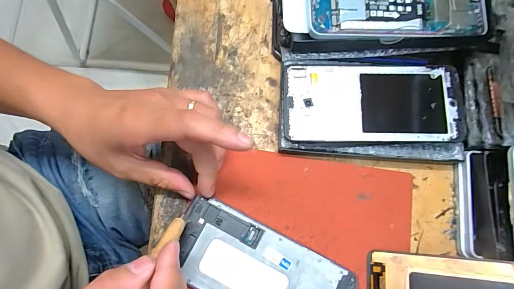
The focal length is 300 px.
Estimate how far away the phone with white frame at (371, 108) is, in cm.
27.1
